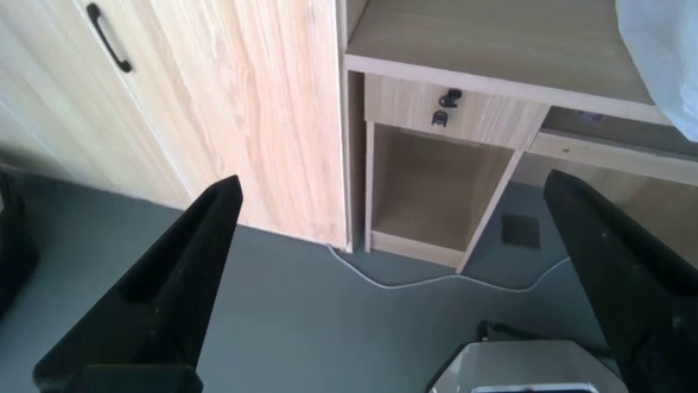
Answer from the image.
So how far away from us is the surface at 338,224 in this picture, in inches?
It's 40.7 inches away.

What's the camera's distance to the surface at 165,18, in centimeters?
I'd estimate 65.2 centimeters.

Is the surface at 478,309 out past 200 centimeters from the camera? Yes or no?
No

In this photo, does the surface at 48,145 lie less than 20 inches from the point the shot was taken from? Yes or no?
No

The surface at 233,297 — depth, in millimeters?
I'd estimate 1141 millimeters.

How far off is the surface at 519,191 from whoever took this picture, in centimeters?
The depth is 133.9 centimeters.

